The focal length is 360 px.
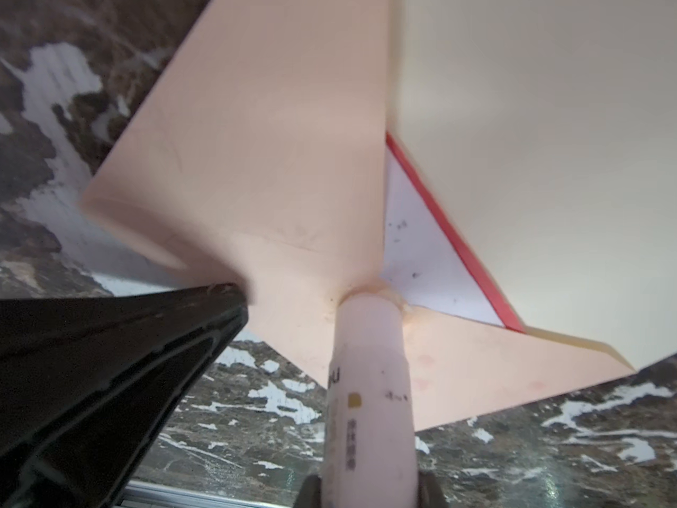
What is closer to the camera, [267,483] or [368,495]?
[368,495]

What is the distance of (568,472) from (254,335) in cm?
18.0

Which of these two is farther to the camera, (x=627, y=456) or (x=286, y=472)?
(x=286, y=472)

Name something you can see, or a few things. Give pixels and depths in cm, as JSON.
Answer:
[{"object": "letter", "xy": [427, 252], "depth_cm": 10.3}, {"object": "glue stick", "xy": [369, 378], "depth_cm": 9.6}]

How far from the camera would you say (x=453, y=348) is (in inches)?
5.04

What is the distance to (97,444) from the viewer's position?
0.109m

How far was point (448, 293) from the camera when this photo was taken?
0.111m

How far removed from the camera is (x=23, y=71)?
92 mm

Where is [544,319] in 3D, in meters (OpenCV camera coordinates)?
(0.068, 0.020, 0.111)

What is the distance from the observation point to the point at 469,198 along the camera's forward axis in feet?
0.294

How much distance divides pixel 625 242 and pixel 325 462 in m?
0.095

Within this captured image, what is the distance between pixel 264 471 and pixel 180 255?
0.196 meters

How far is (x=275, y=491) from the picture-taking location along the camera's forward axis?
28.2 centimetres

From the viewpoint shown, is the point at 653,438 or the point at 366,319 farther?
the point at 653,438

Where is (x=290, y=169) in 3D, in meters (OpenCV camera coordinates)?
(-0.012, -0.020, 0.094)

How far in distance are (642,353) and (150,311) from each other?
0.158 m

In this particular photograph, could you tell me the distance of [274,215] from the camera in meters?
0.104

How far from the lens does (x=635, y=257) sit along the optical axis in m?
0.091
